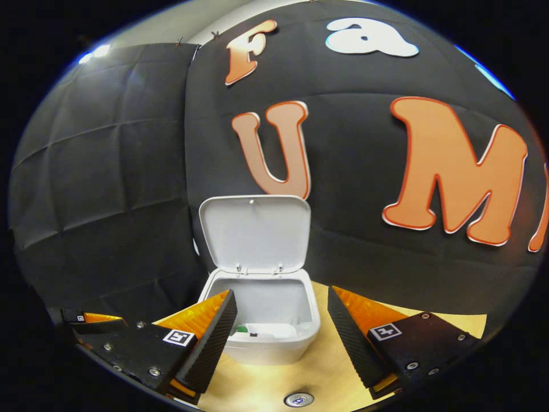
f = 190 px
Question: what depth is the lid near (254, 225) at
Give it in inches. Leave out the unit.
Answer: 13.9

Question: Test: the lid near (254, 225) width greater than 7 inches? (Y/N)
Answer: Y

